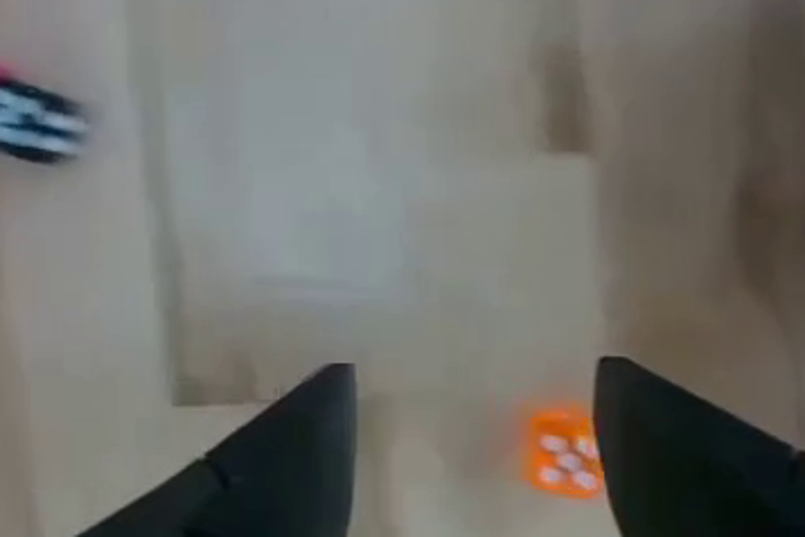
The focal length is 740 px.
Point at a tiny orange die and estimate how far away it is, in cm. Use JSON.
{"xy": [562, 450], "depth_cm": 14.2}
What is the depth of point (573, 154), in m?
0.144
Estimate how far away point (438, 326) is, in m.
0.147
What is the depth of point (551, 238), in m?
0.145
